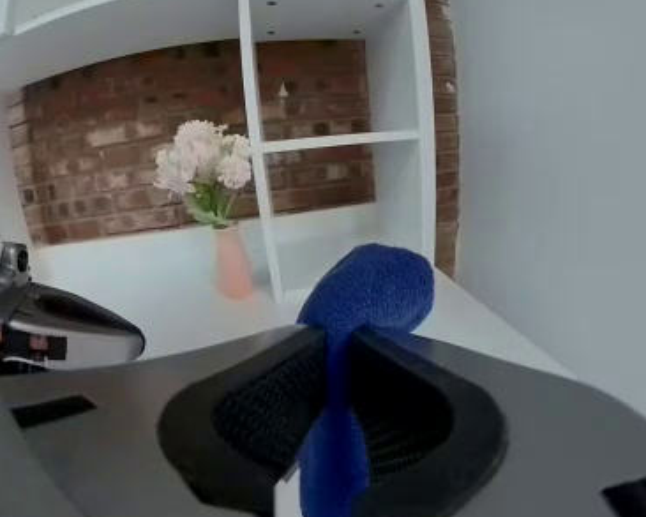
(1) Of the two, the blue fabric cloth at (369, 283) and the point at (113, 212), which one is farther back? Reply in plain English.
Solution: When the blue fabric cloth at (369, 283) and the point at (113, 212) are compared by camera distance, the farther is the point at (113, 212).
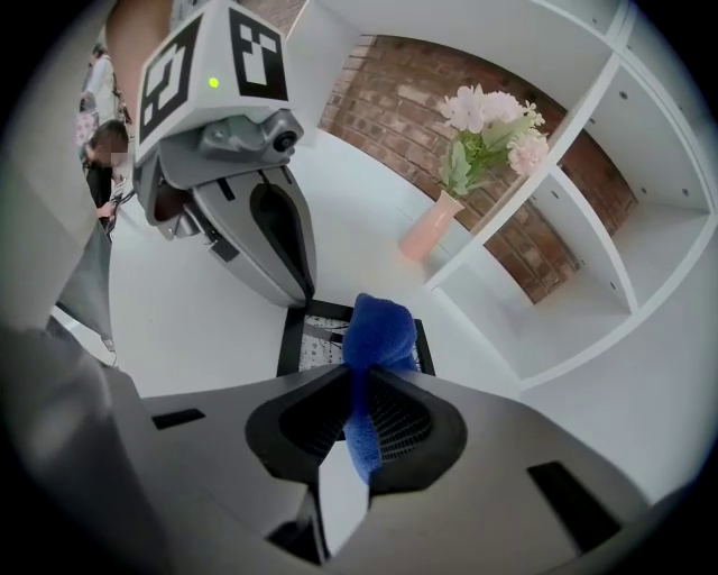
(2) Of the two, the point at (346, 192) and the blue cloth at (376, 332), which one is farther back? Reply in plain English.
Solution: When the point at (346, 192) and the blue cloth at (376, 332) are compared by camera distance, the farther is the point at (346, 192).
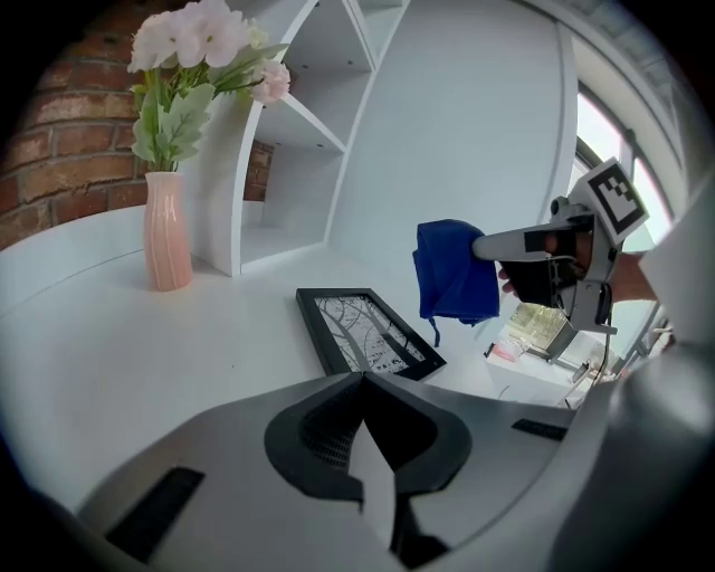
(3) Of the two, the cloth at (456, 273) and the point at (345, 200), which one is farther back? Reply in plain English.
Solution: When the cloth at (456, 273) and the point at (345, 200) are compared by camera distance, the farther is the point at (345, 200).
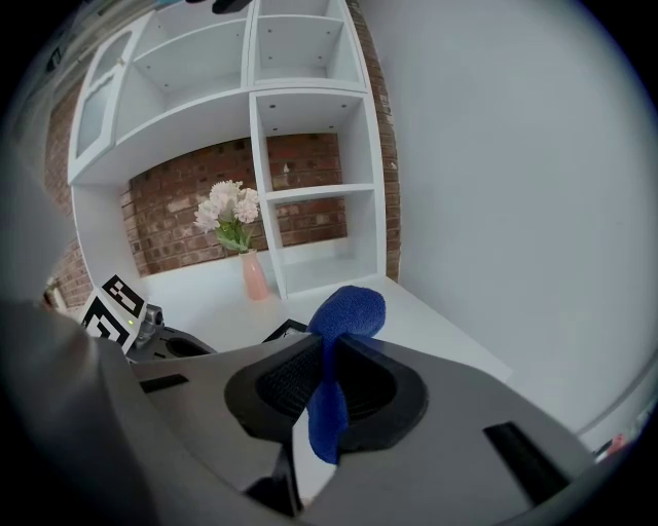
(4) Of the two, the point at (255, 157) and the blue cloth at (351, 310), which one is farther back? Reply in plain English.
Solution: When the point at (255, 157) and the blue cloth at (351, 310) are compared by camera distance, the farther is the point at (255, 157).
